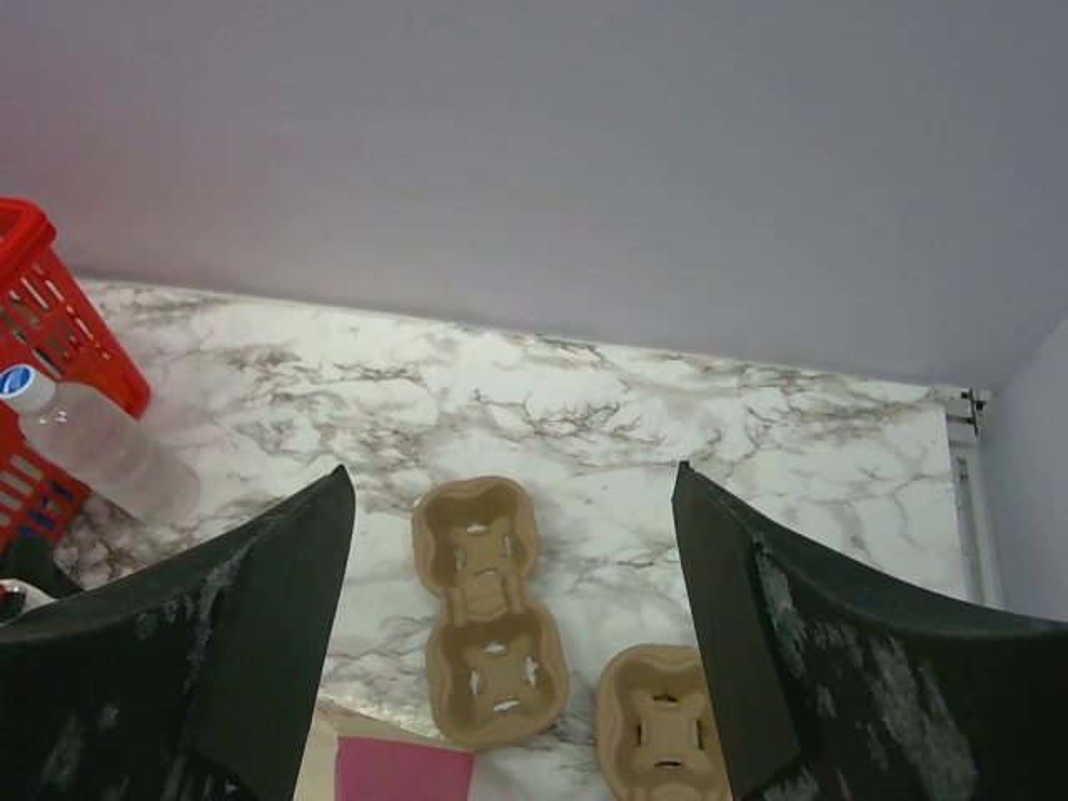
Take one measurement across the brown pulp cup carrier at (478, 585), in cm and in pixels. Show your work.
Real size ≈ 21.3 cm
Opposite edges: (458, 483), (509, 741)
Apparent size = sqrt((509 - 458)^2 + (741 - 483)^2) = 263 px
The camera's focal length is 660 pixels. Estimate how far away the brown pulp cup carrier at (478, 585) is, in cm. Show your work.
Depth = focal length * real size / apparent size = 660 * 21.3 / 263 = 53.5 cm
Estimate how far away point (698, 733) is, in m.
0.48
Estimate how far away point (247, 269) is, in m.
0.75
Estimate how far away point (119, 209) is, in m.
0.71
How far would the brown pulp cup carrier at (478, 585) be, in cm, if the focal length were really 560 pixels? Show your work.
Depth = focal length * real size / apparent size = 560 * 21.3 / 263 = 45.4 cm
